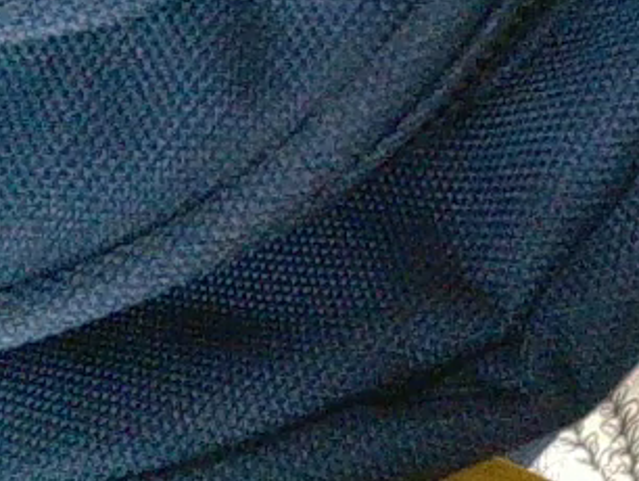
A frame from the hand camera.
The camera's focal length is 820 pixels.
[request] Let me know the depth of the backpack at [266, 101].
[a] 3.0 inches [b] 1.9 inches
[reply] a
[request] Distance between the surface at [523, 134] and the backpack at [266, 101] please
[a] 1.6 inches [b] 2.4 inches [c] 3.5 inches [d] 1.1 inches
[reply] d
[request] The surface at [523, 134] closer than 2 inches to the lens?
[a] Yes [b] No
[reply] b
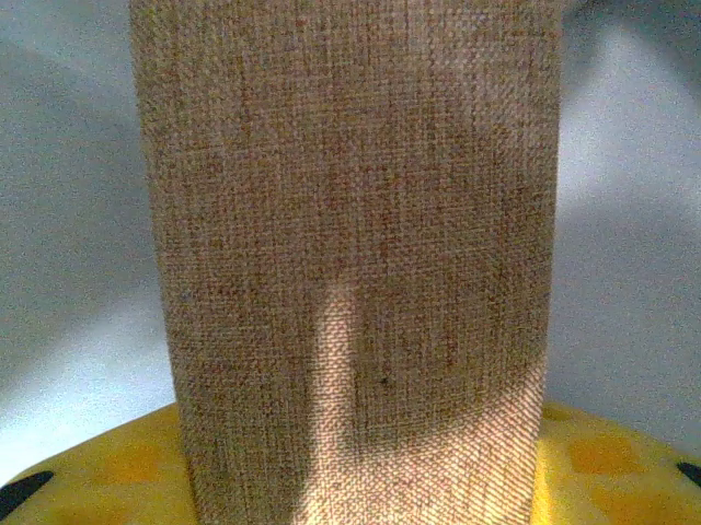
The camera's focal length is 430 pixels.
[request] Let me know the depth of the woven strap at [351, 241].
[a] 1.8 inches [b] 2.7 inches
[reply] b
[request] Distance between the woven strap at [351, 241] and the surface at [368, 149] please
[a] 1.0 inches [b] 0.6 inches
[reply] b
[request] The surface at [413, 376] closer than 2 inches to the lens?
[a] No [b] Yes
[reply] a
